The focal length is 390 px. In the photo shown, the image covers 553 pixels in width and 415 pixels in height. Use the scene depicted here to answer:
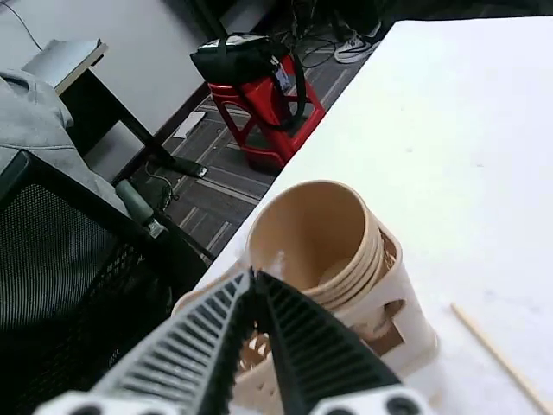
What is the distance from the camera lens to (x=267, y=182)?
1661mm

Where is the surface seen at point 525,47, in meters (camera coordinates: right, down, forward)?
(0.302, -0.194, 0.473)

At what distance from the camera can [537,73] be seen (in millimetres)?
444

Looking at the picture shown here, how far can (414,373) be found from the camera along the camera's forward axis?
32.6 cm

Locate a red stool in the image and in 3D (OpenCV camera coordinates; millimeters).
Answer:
[269, 117], at (-30, -347, 1484)

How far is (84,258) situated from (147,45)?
166.8 cm

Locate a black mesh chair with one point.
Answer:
(70,269)

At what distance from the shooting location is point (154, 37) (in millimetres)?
2040

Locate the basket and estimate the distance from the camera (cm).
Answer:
(410, 324), 27.1 cm

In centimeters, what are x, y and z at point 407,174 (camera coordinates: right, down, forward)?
(14.8, -3.9, 44.3)

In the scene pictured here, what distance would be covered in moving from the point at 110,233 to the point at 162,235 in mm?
122

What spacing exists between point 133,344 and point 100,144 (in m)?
1.475

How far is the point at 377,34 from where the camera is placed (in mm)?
1953

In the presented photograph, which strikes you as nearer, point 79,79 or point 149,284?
point 149,284

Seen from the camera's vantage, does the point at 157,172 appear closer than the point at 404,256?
No

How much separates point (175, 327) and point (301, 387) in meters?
0.036

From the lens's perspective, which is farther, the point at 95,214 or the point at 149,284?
the point at 149,284

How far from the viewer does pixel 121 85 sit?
200.7 cm

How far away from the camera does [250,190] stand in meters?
1.683

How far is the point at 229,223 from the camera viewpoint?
1.622 m
